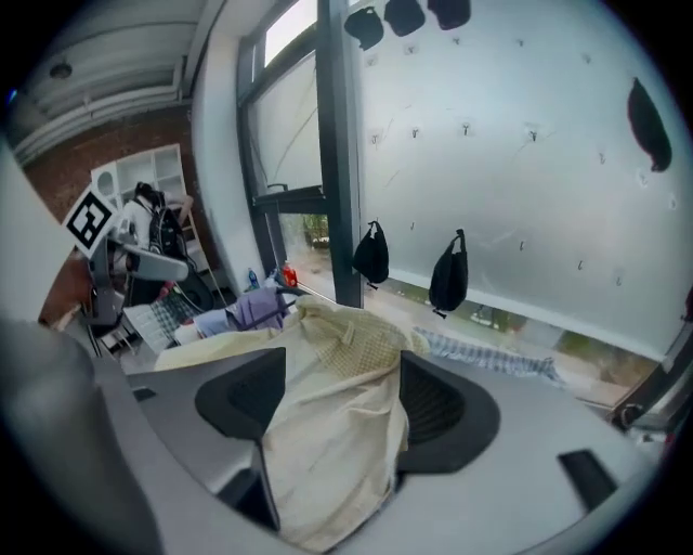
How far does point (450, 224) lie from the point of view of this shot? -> roughly 45 centimetres
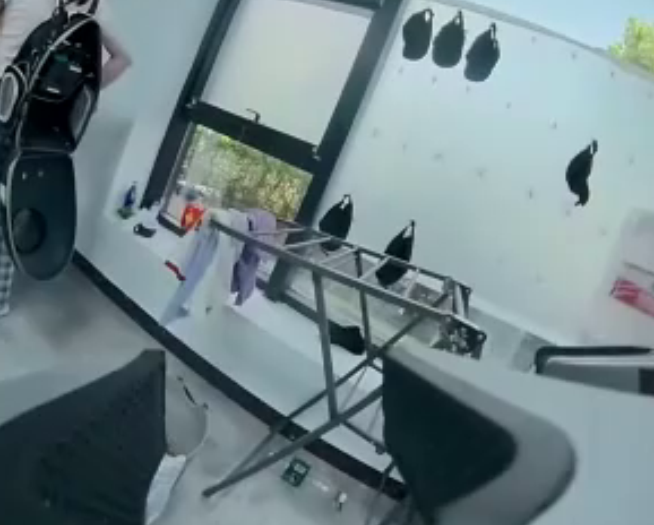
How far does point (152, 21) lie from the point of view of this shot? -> roughly 131 centimetres
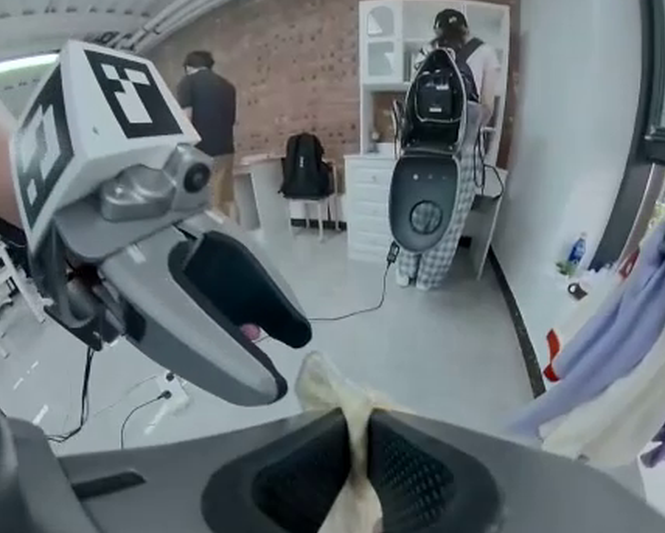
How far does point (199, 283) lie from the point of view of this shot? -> roughly 16 centimetres
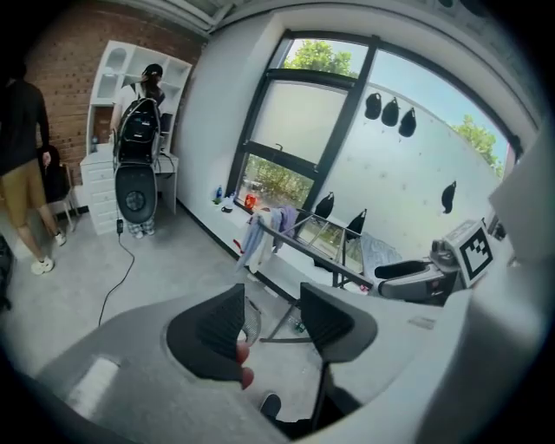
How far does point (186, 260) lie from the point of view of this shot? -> roughly 107 centimetres
